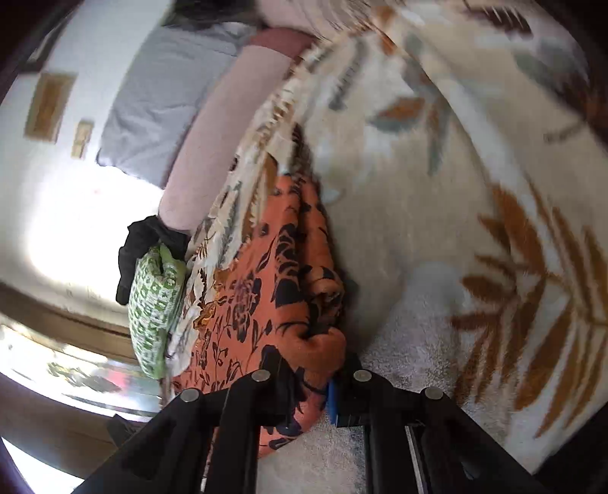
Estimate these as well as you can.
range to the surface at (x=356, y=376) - 8.1 cm
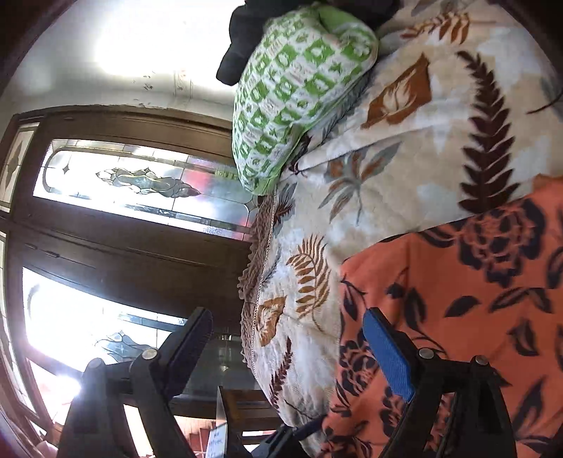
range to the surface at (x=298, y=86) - 27.9 cm
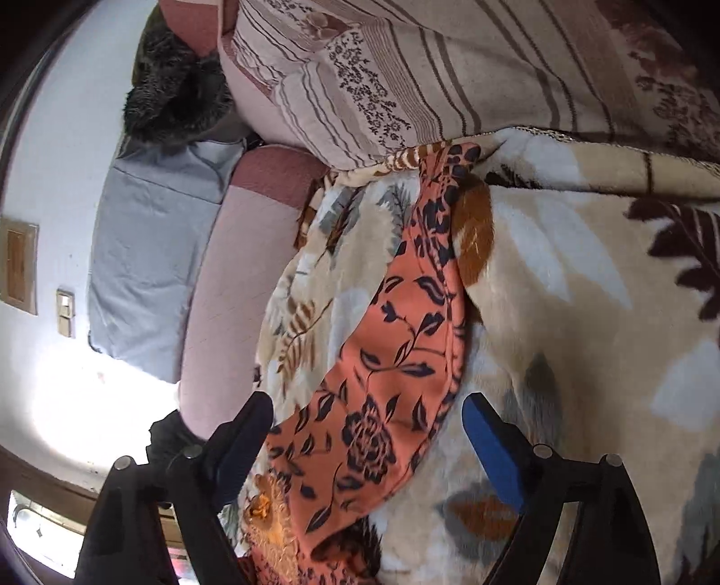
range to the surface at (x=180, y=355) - 58.3 cm
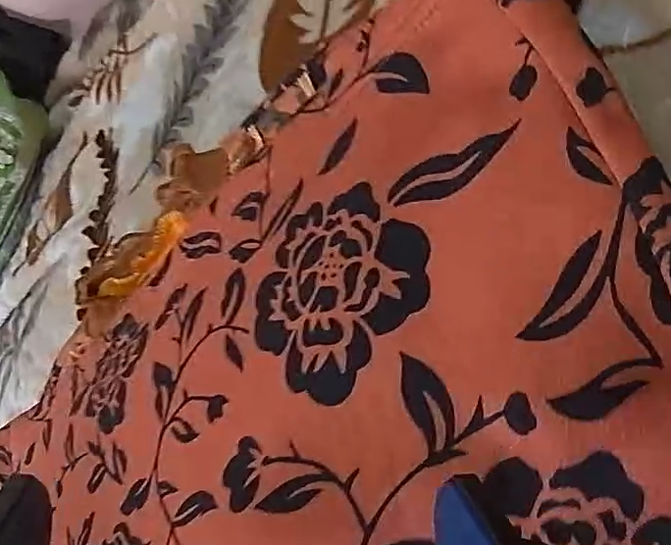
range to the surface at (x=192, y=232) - 29.5 cm
